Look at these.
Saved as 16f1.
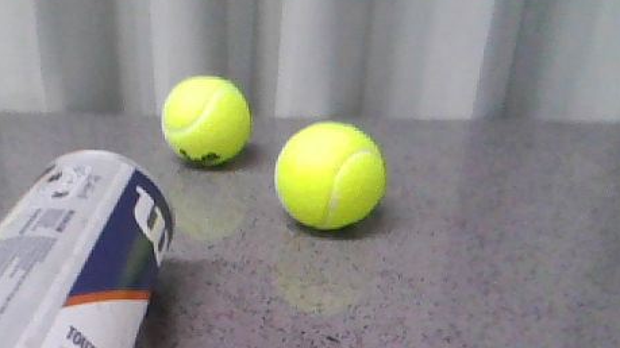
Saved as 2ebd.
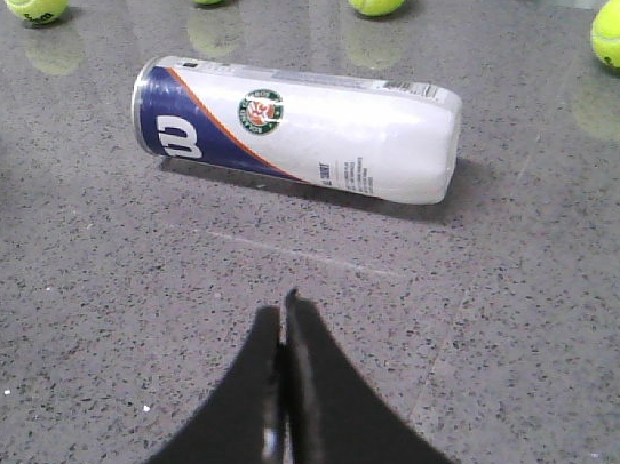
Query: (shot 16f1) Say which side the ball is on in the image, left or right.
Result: left
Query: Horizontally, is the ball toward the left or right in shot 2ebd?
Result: right
